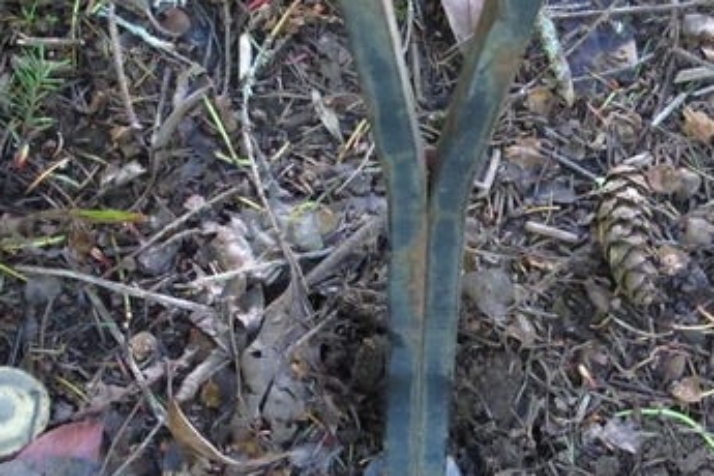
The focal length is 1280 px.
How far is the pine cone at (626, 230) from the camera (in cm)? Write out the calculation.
Opposite edges: (626, 159), (638, 306)
True size ≈ 6.5 cm
Size in pixels = sqrt((638 - 626)^2 + (306 - 159)^2) = 147 px
Depth = focal length * true size / size in pixels = 1280 * 6.5 / 147 = 56.6 cm
